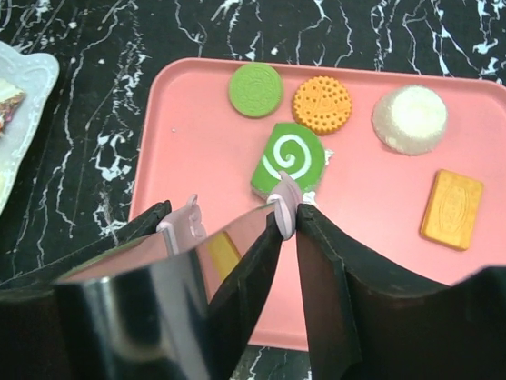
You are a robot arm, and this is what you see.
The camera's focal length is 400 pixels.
### How far must I translate sideways so my jaws align with the orange biscuit at (456,193)? (in metres) Answer in JSON. Positive means right.
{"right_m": 0.167}

### Distance of the pink tray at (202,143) from the gripper fingertips? (in metres) Answer in JSON.
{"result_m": 0.187}

### Should you shift left or right to be lined up with the round orange cookie? Answer in JSON.
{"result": "right"}

### Distance of the green swirled pastry at (295,155) from the gripper fingertips? (in metres) Answer in JSON.
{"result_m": 0.147}

### How much more forward travel do the fingers need to be level with the orange biscuit at (456,193)? (in metres) Answer in JSON.
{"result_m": 0.094}

